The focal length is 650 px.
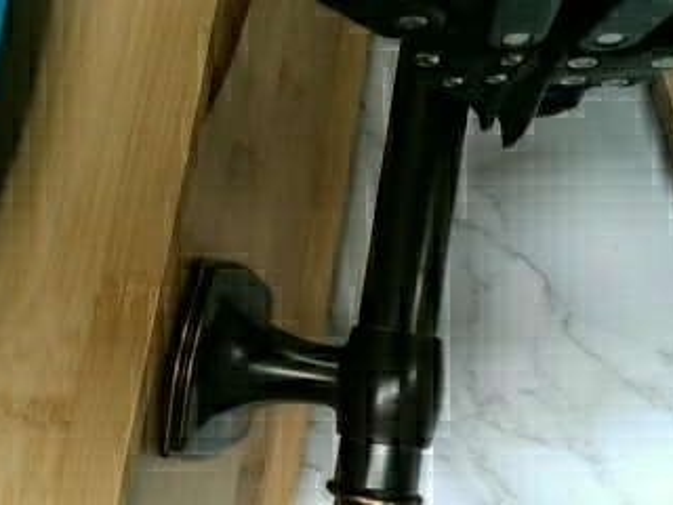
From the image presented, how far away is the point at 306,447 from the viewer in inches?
8.27

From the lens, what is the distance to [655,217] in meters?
0.20

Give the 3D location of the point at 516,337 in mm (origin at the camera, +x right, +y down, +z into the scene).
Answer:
(58, 27, 207)

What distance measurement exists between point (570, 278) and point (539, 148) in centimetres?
4.5

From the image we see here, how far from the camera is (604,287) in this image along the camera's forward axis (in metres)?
0.20

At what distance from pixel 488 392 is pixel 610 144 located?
9.0cm

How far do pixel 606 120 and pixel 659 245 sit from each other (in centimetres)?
4.4

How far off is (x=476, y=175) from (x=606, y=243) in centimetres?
4.7

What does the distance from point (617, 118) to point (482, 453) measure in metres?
0.12

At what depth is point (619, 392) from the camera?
198 millimetres

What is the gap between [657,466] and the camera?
0.19 meters

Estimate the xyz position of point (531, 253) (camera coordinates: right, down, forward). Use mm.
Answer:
(64, 0, 209)

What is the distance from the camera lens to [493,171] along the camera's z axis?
0.22 metres

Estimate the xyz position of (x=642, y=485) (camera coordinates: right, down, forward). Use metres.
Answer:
(0.092, 0.070, 0.192)

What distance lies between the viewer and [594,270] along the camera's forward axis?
203mm

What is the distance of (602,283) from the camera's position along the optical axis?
202mm

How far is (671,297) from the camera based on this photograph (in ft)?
0.64

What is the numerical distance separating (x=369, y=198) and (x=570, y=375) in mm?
87
